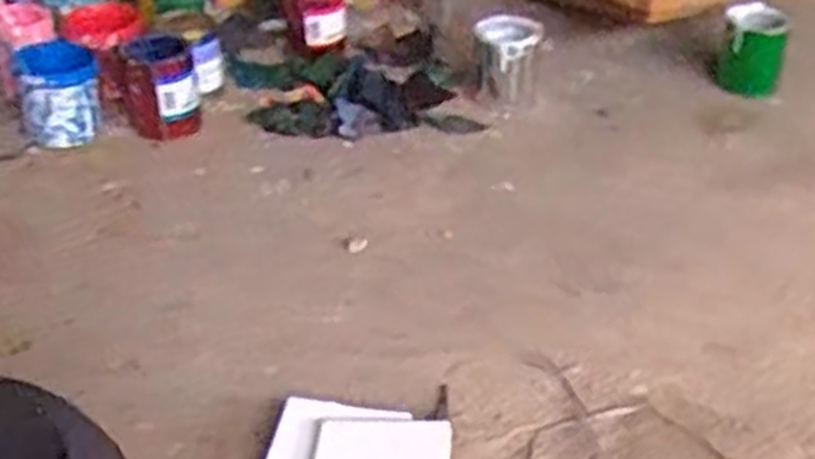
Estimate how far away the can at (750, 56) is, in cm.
160.9
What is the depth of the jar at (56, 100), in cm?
150.3
